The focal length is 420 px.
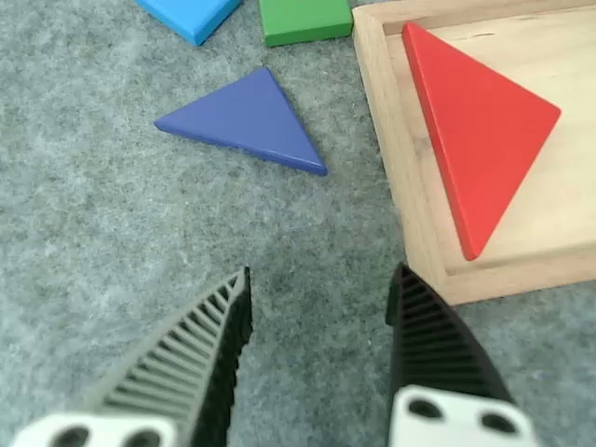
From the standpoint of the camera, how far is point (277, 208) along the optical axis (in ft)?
0.41

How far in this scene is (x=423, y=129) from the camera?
0.13 metres

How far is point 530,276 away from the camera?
0.379 ft

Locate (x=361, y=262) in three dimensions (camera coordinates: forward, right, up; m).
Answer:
(0.121, 0.021, -0.012)

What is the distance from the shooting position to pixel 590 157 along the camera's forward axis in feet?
0.43

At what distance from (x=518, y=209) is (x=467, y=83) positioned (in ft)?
0.14

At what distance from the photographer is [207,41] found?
0.459ft

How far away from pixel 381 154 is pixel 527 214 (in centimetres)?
4.6

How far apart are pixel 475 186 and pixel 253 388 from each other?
85mm

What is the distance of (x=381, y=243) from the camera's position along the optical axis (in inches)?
4.81

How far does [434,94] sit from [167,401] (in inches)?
4.45

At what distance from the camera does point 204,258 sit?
0.399ft

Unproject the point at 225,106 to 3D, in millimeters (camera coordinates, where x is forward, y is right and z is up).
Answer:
(129, -19, 34)

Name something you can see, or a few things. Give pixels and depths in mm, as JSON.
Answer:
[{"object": "tray", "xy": [382, 122], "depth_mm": 127}, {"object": "red triangle", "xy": [470, 130], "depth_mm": 129}]

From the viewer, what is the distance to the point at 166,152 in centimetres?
13.0
